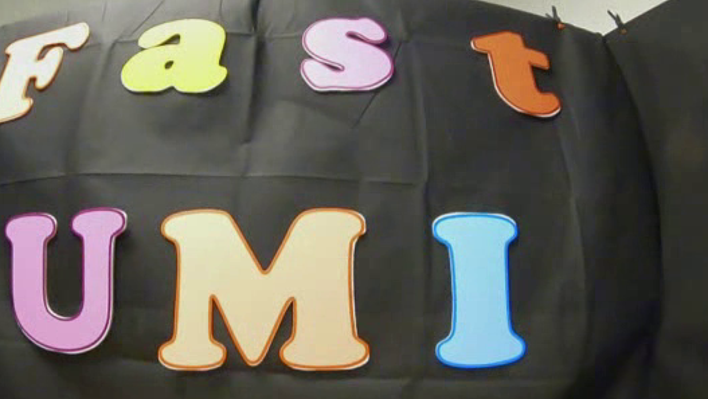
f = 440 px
Which is the more faraway one, pixel (x=49, y=360) or pixel (x=92, y=67)?
Given pixel (x=49, y=360) and pixel (x=92, y=67), the farther one from the lens is pixel (x=92, y=67).
Pixel (x=499, y=313) is less than 44in from camera, true? (yes/no)
Yes
Determine whether pixel (x=26, y=210) is positioned farther from the camera than pixel (x=603, y=128). (yes/no)
No
what is distance between pixel (x=49, y=360) and pixel (x=473, y=363)
(Unit: inches)
The distance of pixel (x=49, y=360) from pixel (x=473, y=363) is about 30.1in.
how far between pixel (x=499, y=313) and pixel (x=133, y=300)
(Unit: inches)
The vector from pixel (x=499, y=313) to pixel (x=133, y=300) has a length of 25.0in.
Distance, pixel (x=603, y=128) to pixel (x=26, y=210)? (Unit: inches)
Going straight from pixel (x=603, y=128) to pixel (x=26, y=210) covers 50.4in.
Taking 10in as the threshold, is pixel (x=133, y=300) beyond it from the camera? (yes/no)
Yes
